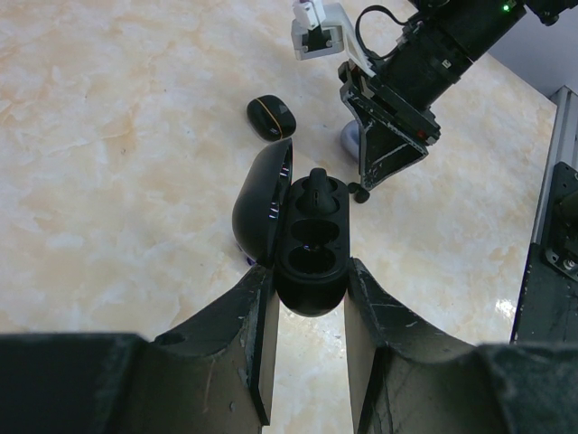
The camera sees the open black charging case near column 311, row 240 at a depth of 0.13 meters.
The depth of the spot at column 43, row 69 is 0.38 meters.
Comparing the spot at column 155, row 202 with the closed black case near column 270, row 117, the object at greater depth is the closed black case near column 270, row 117.
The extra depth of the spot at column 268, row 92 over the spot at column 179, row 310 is 0.13 meters.
